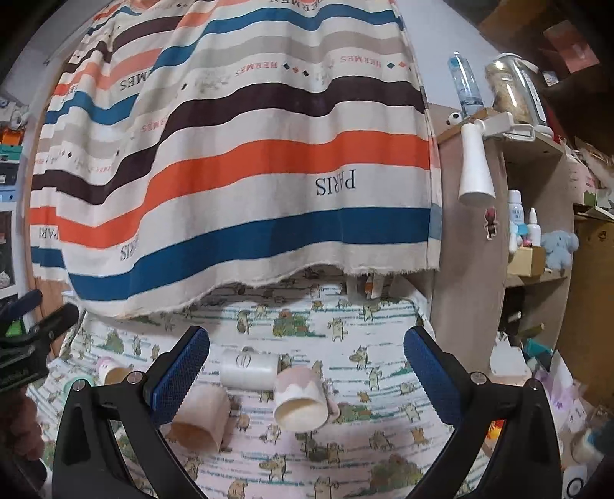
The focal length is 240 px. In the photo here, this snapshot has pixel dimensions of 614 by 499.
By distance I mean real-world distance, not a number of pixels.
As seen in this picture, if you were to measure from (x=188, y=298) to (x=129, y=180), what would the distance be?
1.046 ft

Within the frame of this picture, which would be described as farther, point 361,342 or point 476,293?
point 361,342

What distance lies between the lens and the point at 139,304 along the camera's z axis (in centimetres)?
37.4

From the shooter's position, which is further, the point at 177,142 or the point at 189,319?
the point at 189,319

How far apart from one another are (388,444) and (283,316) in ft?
1.045

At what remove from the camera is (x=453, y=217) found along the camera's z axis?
0.362 m

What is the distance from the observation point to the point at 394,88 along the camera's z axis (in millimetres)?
355

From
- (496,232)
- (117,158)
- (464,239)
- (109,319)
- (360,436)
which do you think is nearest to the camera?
(496,232)

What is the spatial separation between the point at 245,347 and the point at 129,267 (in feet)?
1.048

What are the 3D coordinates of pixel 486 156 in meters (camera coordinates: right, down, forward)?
(0.261, -0.150, 0.245)

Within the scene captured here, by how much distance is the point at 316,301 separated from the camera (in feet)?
1.647

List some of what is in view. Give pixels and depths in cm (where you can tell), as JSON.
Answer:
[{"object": "pink-and-white mug", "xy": [302, 398]}, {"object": "white cup", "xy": [249, 369], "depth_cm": 38.9}, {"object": "small cup", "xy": [111, 372]}, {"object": "beige cup", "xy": [199, 416], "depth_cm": 24.8}, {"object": "striped cloth", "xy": [238, 161], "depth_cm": 38.1}, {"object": "patterned cloth", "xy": [345, 453], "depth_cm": 25.3}]

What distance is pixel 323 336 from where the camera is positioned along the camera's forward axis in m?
0.469

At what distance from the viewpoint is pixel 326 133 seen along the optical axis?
42.9 centimetres

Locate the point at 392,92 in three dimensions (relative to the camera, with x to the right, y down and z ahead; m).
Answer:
(0.168, -0.328, 0.356)

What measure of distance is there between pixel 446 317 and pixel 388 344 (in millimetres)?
137

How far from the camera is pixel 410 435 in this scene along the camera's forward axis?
269 mm

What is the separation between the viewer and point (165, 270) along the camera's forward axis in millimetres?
361
